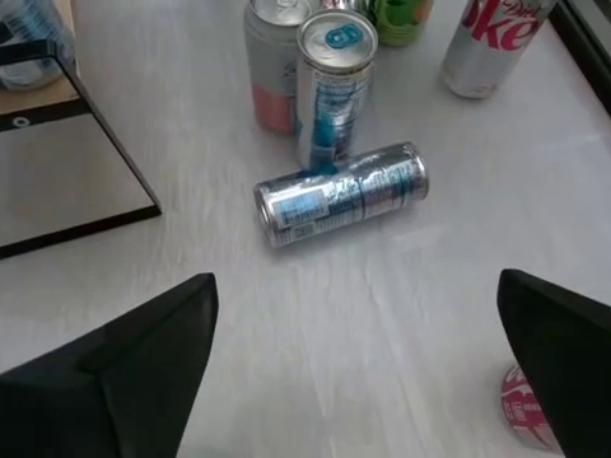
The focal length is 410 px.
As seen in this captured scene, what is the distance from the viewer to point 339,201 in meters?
0.312

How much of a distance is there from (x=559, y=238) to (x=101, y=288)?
0.391 metres

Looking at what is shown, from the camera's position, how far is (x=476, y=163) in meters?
0.385

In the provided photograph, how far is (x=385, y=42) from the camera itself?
1.421 ft

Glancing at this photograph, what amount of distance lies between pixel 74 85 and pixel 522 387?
32.7 cm

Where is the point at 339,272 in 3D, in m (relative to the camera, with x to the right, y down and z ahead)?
(0.028, 0.036, 0.340)

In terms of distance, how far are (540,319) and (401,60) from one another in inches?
15.82

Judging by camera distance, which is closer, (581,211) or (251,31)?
(251,31)

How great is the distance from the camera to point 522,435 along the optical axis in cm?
27.9

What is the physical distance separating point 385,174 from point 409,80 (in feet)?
0.526

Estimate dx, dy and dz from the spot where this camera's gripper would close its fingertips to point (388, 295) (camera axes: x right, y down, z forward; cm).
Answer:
(5.4, 3.6, 22.4)

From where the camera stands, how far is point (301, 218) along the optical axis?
308 millimetres

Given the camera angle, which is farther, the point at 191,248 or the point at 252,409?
the point at 191,248

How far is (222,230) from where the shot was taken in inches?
13.88

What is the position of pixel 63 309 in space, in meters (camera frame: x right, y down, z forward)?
(-0.188, 0.063, 0.323)

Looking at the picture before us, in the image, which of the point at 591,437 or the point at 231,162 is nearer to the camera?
the point at 591,437

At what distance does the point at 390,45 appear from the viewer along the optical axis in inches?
17.15

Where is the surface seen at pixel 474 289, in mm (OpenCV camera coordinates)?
(140, 50, 336)

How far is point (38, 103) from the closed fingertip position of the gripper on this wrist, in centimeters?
20.8

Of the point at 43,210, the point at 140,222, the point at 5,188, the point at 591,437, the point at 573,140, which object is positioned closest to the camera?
the point at 591,437

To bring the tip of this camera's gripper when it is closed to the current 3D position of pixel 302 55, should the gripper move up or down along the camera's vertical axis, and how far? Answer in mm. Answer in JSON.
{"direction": "up", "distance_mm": 129}

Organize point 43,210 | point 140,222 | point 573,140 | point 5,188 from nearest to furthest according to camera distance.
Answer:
point 5,188, point 43,210, point 140,222, point 573,140

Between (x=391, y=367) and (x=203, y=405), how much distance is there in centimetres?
14.2

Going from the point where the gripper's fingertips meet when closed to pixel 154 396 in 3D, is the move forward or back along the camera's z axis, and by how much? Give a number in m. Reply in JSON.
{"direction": "back", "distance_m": 0.035}

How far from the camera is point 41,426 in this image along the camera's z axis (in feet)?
0.155

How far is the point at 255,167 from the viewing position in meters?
0.378

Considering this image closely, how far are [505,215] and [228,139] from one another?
26.5 centimetres
